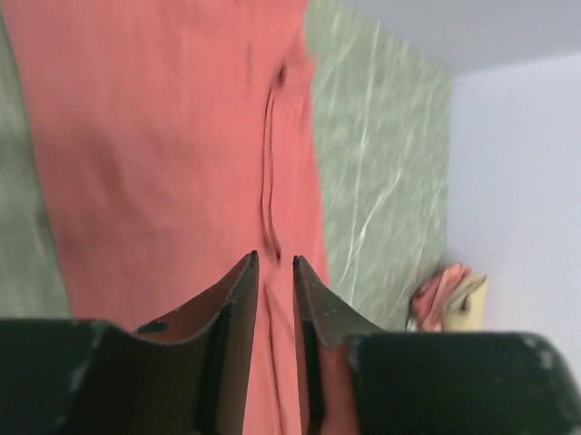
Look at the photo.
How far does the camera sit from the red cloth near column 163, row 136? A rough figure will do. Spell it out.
Twenty-four centimetres
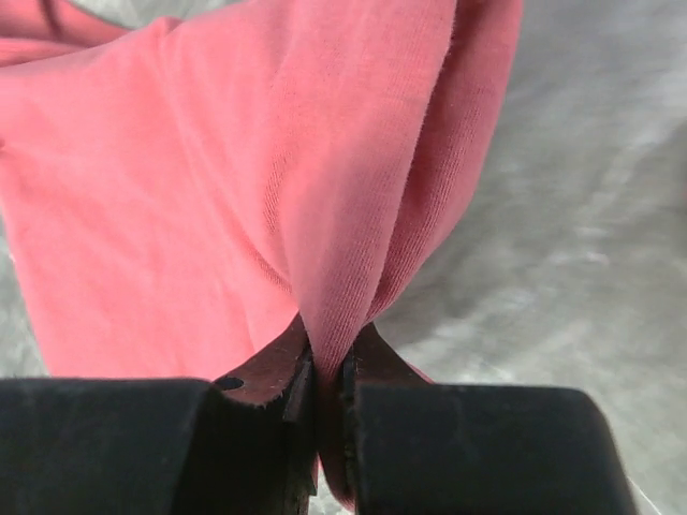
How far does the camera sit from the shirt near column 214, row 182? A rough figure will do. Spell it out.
Twenty-one centimetres
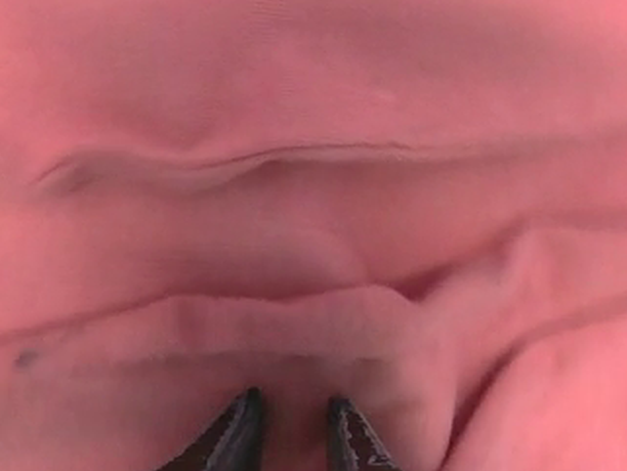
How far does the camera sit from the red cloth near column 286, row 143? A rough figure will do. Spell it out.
Fourteen centimetres
